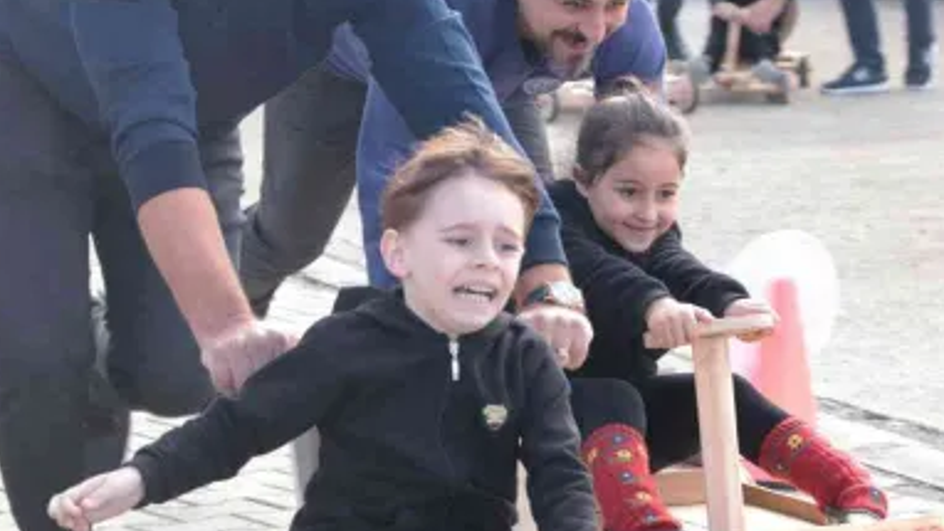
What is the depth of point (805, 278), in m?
6.79
